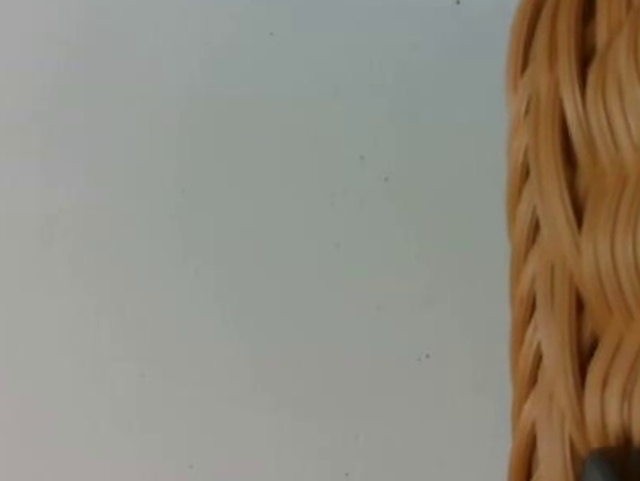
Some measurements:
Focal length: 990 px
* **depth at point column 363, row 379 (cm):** 29.2
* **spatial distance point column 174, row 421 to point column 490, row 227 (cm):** 11.2
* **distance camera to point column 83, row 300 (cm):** 27.8
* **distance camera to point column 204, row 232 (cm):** 28.8
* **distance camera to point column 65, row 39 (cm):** 28.7
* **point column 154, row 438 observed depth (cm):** 27.7
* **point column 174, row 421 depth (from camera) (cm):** 27.9
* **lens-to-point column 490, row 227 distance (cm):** 30.8
